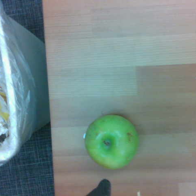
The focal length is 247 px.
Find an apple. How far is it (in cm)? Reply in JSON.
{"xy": [112, 141], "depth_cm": 30.4}
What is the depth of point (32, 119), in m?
0.503
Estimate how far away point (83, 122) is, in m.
0.365
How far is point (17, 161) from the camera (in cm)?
80.3
